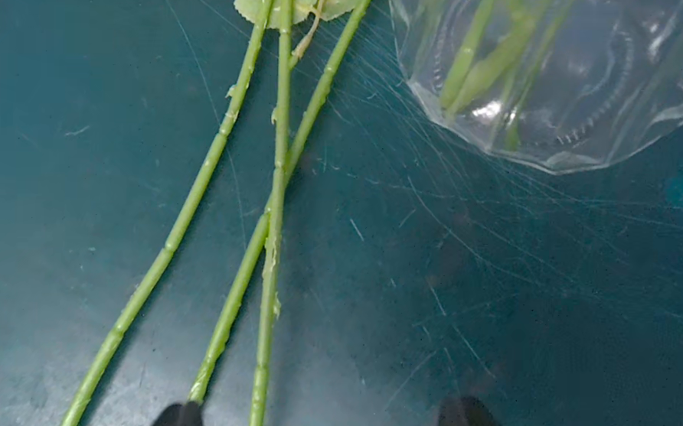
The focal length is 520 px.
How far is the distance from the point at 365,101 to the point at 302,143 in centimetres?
3.3

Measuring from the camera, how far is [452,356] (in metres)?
0.20

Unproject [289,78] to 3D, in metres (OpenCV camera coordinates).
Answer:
(-0.024, -0.058, 0.227)

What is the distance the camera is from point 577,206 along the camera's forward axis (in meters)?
0.21

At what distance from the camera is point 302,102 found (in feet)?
0.74

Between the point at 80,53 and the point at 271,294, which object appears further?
the point at 80,53

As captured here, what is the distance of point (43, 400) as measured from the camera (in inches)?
8.52

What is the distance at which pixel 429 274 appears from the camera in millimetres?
208

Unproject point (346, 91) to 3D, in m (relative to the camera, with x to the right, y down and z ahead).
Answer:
(0.002, -0.051, 0.224)

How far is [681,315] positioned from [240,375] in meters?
0.16

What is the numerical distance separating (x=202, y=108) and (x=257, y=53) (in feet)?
0.12

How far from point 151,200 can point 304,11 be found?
0.347ft

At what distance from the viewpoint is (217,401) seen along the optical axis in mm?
209

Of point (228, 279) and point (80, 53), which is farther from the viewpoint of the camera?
point (80, 53)

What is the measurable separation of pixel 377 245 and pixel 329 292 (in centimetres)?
2.6

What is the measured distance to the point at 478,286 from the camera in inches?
8.08

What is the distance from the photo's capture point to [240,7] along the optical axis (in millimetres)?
234

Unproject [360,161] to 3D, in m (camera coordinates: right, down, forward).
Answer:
(0.008, -0.022, 0.218)

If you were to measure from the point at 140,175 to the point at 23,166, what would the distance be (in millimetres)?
61

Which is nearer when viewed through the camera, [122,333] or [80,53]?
[122,333]

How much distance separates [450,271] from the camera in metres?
0.21
